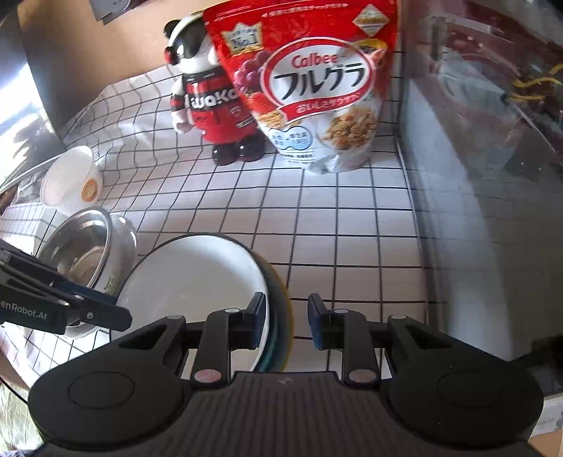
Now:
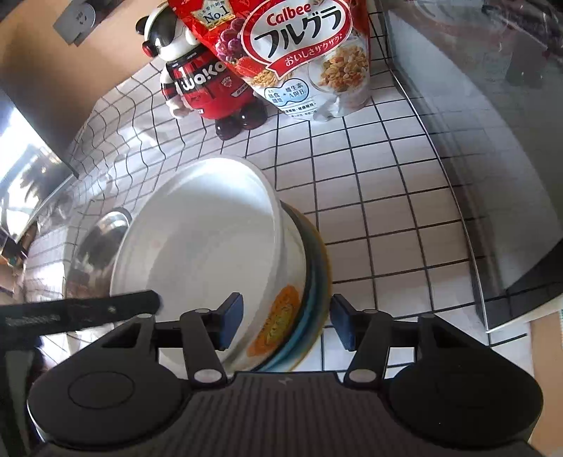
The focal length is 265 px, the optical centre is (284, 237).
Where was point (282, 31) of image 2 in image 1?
[303, 75]
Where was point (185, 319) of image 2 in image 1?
on the gripper
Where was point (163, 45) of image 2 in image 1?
[184, 56]
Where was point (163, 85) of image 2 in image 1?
[173, 95]
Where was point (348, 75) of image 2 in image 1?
[353, 135]
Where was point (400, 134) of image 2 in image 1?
[388, 204]
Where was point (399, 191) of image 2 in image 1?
[373, 263]
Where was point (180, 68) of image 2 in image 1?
[195, 83]
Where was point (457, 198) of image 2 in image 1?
[426, 280]
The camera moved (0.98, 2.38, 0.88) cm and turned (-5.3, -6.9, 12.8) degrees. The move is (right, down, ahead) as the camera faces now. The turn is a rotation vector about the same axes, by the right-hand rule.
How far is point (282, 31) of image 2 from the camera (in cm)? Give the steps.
In image 1: (303, 75)
Lens distortion: too large to triangulate
Estimated depth ≈ 23.7 cm
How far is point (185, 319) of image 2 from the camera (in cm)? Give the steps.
In image 1: it moves with the camera, so can't triangulate
Estimated depth ≈ 8.6 cm
